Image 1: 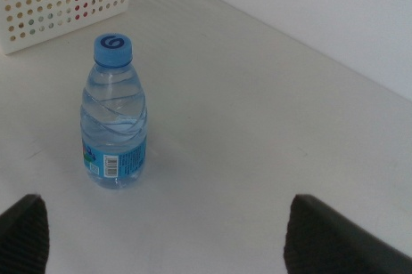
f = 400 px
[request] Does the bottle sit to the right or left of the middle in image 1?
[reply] left
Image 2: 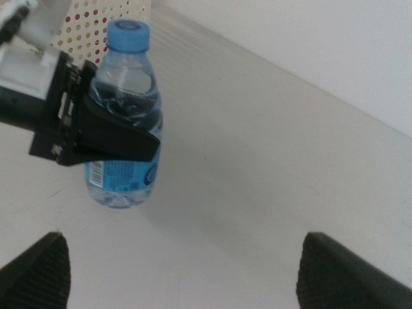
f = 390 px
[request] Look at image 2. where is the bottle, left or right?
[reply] left
